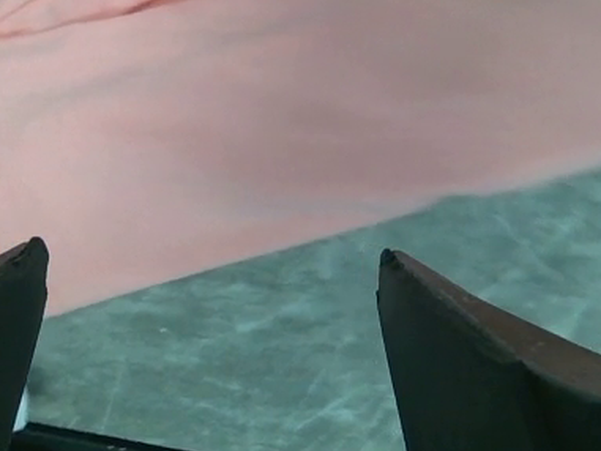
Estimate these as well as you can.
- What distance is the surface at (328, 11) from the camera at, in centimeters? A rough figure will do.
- It's 25cm away.
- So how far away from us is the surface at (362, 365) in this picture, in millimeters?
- Estimated at 334mm.
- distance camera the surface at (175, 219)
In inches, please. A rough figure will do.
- 11in or so.
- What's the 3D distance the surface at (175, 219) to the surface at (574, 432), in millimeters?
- My estimate is 234mm.
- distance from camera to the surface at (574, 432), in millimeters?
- Looks like 67mm.
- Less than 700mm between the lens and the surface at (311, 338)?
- yes
